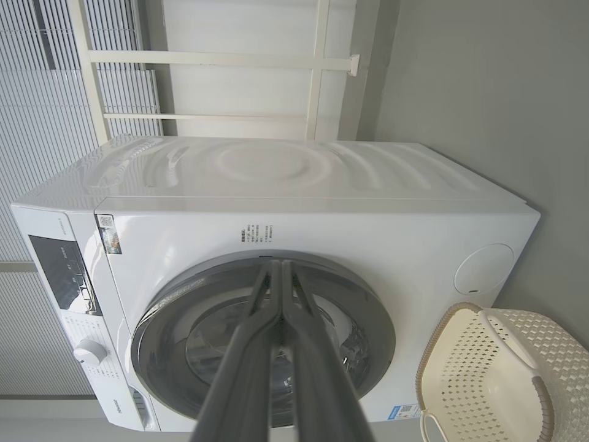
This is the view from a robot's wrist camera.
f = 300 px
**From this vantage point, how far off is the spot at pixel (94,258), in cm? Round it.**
Roughly 42 centimeters from the viewpoint.

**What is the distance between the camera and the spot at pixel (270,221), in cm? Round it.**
Depth: 42 centimeters.

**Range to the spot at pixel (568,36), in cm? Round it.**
Depth: 43 centimeters.

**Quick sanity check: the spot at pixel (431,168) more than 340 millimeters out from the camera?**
Yes.

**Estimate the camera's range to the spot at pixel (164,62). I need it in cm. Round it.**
99 centimeters or so.

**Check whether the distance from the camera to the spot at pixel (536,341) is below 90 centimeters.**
Yes.

